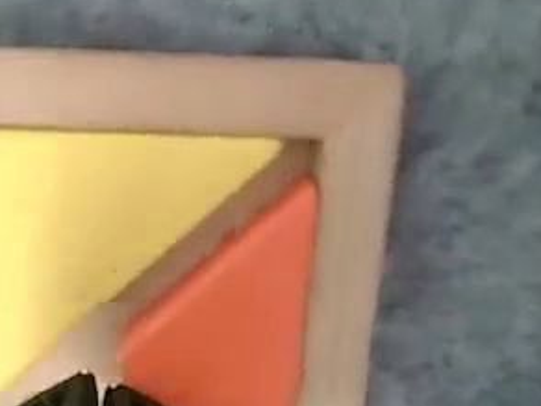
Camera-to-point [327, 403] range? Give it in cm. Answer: 12.3 cm
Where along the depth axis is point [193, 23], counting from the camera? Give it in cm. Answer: 11.6 cm
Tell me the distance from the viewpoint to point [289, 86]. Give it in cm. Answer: 11.3 cm
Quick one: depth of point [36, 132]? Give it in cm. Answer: 10.9 cm
